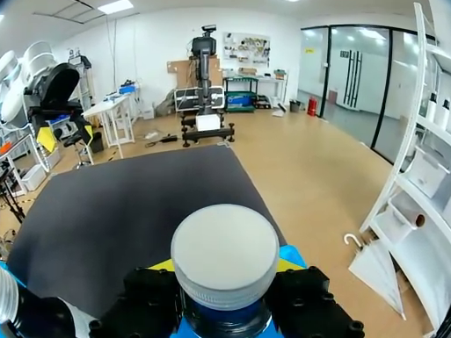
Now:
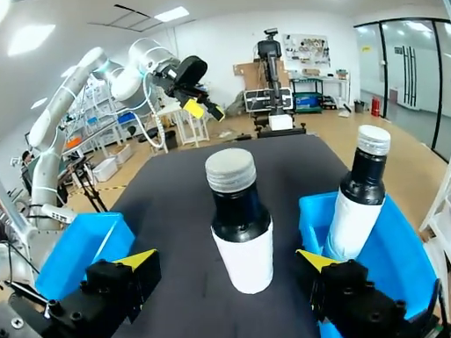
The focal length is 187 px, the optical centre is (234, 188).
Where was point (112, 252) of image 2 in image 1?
out of view
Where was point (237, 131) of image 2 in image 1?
[164, 131]
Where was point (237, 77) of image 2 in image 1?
[170, 75]
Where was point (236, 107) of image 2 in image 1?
[166, 106]
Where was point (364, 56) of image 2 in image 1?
[306, 58]
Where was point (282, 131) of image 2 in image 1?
[209, 131]
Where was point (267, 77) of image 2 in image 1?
[197, 76]
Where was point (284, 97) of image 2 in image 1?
[215, 96]
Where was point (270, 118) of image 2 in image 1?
[197, 118]
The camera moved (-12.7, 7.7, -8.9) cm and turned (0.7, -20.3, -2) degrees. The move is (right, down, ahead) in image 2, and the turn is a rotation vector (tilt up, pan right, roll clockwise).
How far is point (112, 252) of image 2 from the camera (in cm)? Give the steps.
In image 1: out of view, so can't triangulate
Estimated depth ≈ 26.8 cm
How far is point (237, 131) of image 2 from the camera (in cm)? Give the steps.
In image 1: (164, 131)
Lens distortion: too large to triangulate
Estimated depth ≈ 301.9 cm
